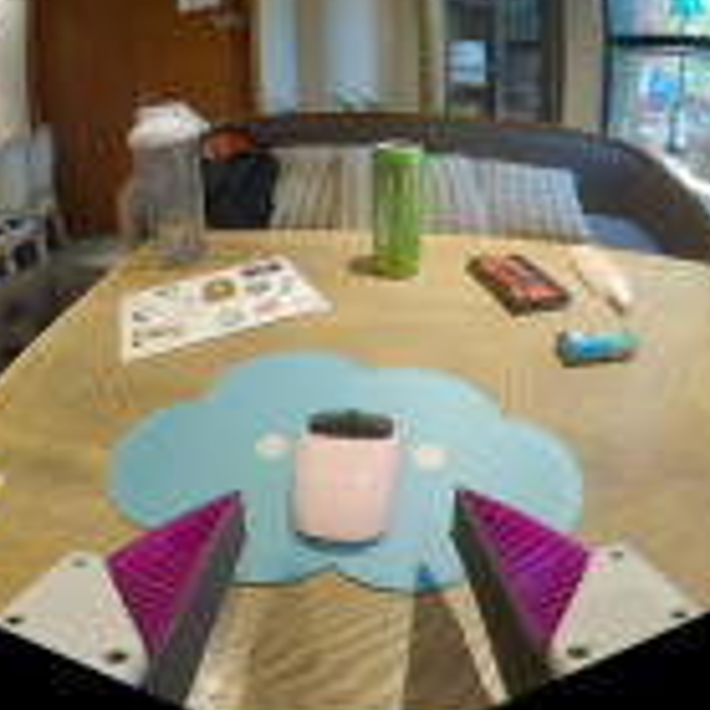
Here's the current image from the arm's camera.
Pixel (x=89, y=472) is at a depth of 27 centimeters.
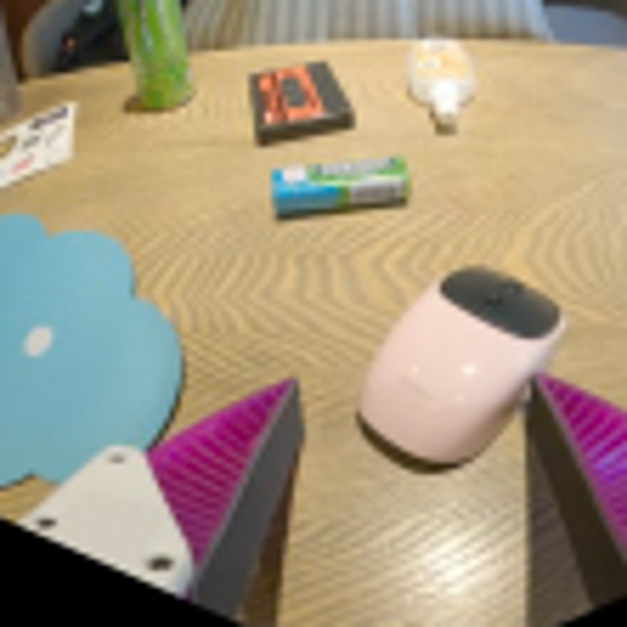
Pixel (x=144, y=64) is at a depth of 40 centimeters.
